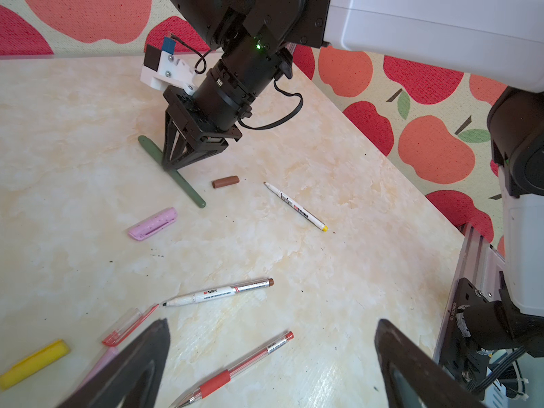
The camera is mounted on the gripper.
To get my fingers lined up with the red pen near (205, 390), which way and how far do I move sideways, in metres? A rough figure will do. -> Left 0.06 m
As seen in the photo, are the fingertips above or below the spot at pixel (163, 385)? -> Above
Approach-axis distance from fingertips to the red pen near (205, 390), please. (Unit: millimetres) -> Approx. 59 mm
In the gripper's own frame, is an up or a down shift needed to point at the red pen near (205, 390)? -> Down
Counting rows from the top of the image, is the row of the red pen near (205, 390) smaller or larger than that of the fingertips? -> Larger
